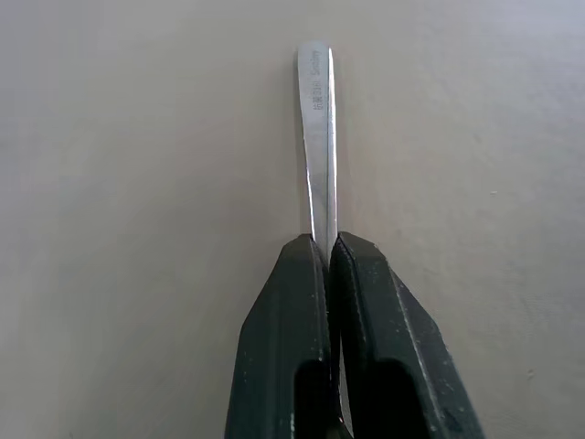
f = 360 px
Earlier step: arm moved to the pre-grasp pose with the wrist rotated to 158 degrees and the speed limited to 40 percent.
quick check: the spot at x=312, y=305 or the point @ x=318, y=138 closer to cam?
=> the spot at x=312, y=305
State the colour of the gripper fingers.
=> Black or very dark grey
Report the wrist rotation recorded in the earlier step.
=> The wrist was rotated to 158 degrees.
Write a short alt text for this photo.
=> A robot gripper's two dark fingers close around a slim, shiny utensil above a plain surface.
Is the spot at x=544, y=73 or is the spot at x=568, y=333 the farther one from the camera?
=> the spot at x=544, y=73
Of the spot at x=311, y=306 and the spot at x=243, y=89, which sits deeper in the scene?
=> the spot at x=243, y=89
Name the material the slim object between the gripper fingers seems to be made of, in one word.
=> Metal
